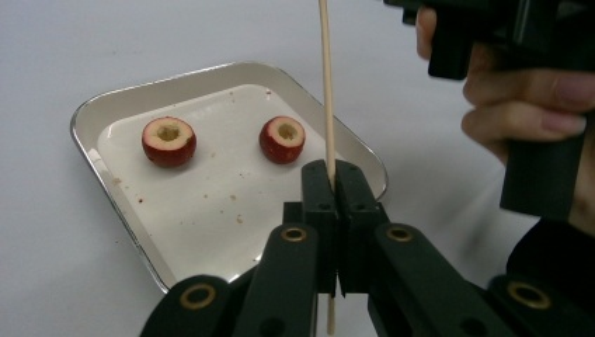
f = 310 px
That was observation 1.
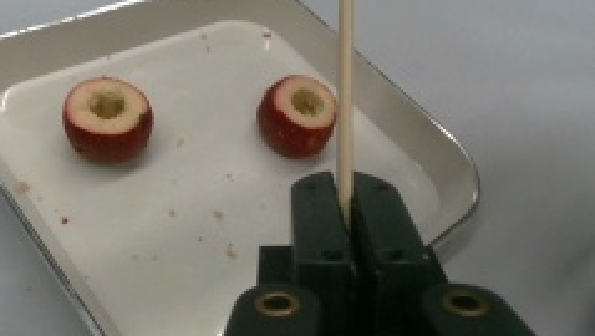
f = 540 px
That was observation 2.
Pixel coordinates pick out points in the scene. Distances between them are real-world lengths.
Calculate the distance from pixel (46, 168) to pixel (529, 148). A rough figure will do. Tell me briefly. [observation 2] As the crow flies, pixel (46, 168) to pixel (529, 148) is 21 cm.
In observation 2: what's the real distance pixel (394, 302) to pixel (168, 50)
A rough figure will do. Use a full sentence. The segment joining pixel (394, 302) and pixel (168, 50) has a length of 18 cm.
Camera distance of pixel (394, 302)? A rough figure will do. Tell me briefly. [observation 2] Pixel (394, 302) has a depth from the camera of 7 cm.
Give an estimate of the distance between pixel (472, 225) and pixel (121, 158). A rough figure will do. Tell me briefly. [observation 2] The straight-line distance between pixel (472, 225) and pixel (121, 158) is 14 cm.
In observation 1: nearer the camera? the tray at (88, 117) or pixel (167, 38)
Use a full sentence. When the tray at (88, 117) and pixel (167, 38) are compared by distance to the camera, the closer is the tray at (88, 117).
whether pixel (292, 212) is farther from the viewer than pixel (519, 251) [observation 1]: No.
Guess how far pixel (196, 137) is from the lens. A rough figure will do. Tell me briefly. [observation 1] The distance from the camera to pixel (196, 137) is 20 cm.
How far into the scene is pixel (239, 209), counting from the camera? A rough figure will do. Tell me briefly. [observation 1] Pixel (239, 209) has a depth from the camera of 17 cm.
